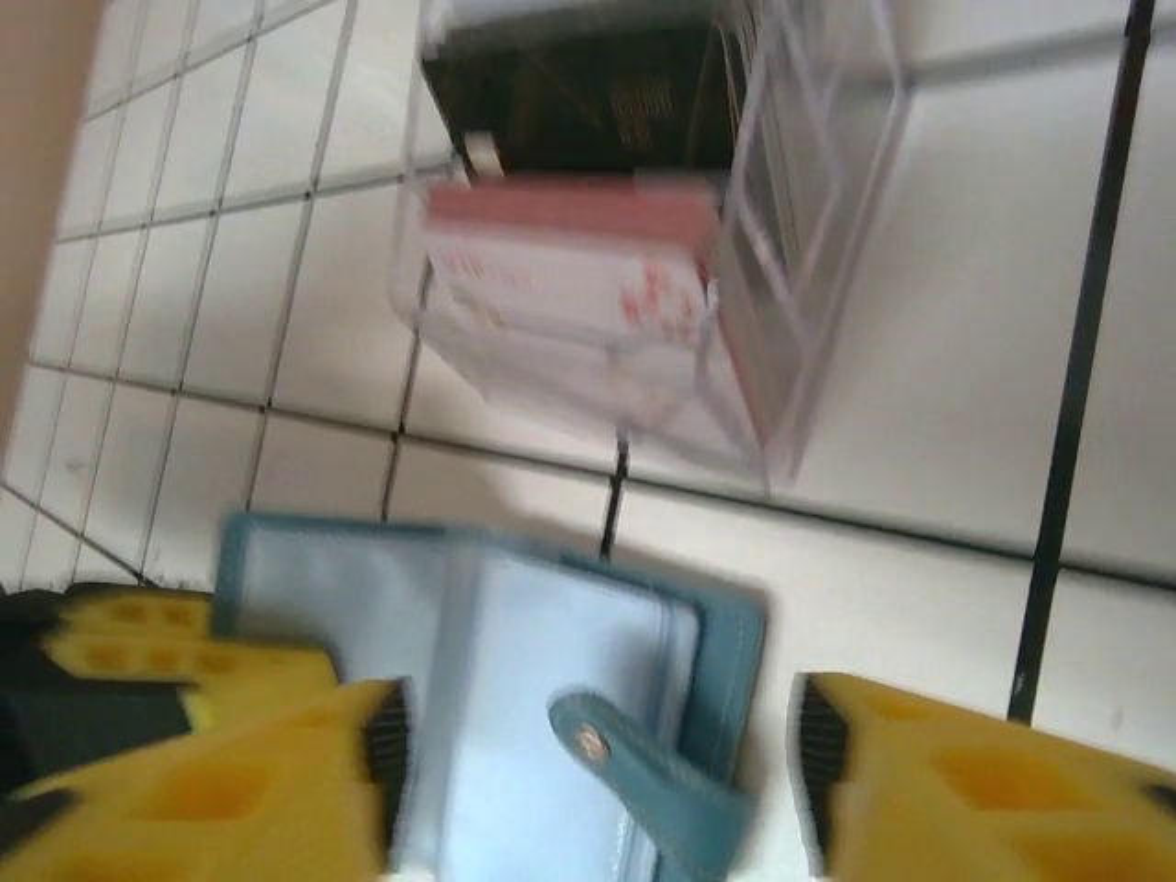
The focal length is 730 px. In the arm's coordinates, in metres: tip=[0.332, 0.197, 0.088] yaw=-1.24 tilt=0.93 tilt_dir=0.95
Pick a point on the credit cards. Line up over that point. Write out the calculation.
Credit cards: pixel (572, 258)
Spot straight below the gripper: (833, 679)
Error right in the image ≈ -0.025 m
Error up in the image ≈ 0.085 m
Image right, in the arm's axes = (cos(yaw), sin(yaw)) = (cos(-1.24), sin(-1.24)) = (0.325, -0.946)
Image up, in the arm's axes = (-sin(yaw), cos(yaw)) = (0.946, 0.325)
Move = error right × image right + error up × image up = -0.025 × (0.325, -0.946) + 0.085 × (0.946, 0.325) = (0.072, 0.051) m
Goal = tip + move = (0.332, 0.197) + (0.072, 0.051) = (0.404, 0.248) m
Length of the move = √(0.072² + 0.051²) = 0.088 m
Lined up to begin with (within 0.02 m)? 0.088 ≥ 0.02, so no
